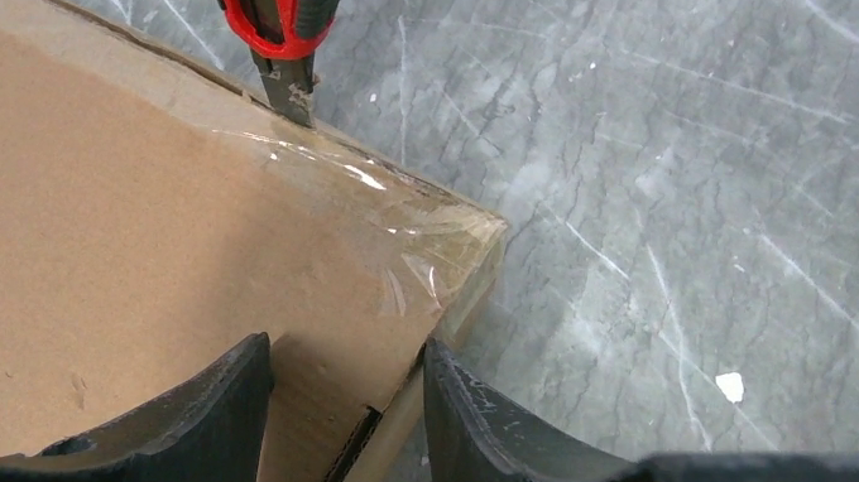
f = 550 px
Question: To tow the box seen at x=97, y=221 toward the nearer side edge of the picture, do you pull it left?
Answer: yes

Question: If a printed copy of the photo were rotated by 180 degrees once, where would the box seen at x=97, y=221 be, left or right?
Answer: right

